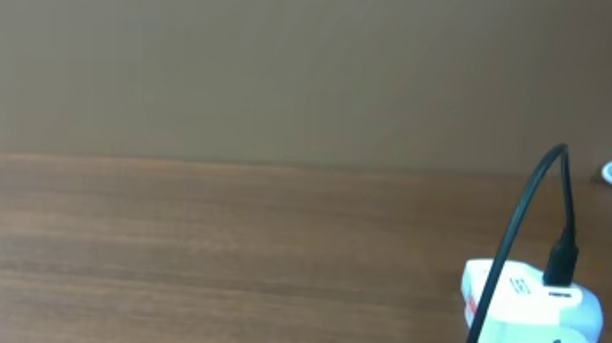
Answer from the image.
* **point-to-point distance the point at (377,138)–the point at (417,53) (mm):** 97
* **point-to-point distance the point at (521,240)–the point at (503,2) (mm):** 227
* **point-to-point distance the point at (268,167)–the point at (4,87) (mm):** 310
* **viewer distance to the point at (4,87) (mm):** 604
* **the point at (521,240) z-depth (mm):** 529
* **the point at (417,53) camera depth (mm):** 594
* **the point at (503,2) distance to camera (mm):** 574
* **the point at (268,167) camera range (mm):** 634
